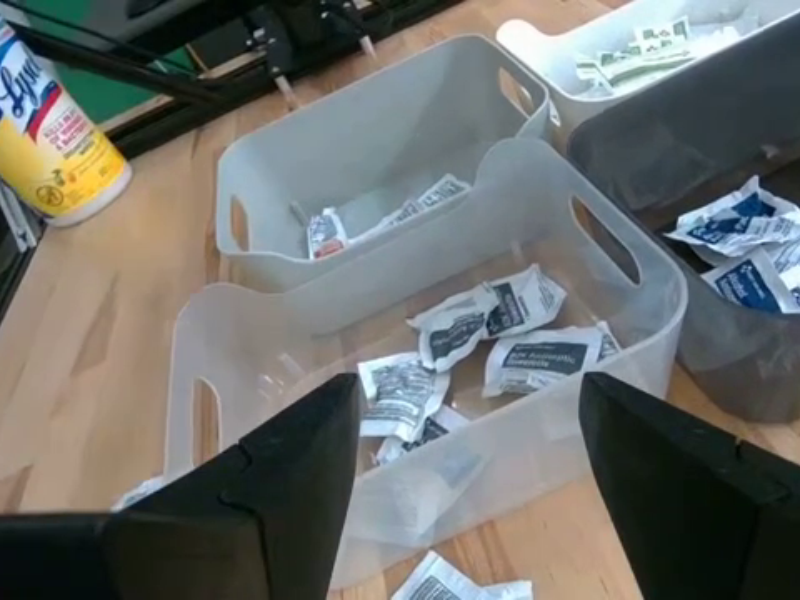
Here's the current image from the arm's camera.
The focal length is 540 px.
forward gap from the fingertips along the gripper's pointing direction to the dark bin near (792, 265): 11.8 cm
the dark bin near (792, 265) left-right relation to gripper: right
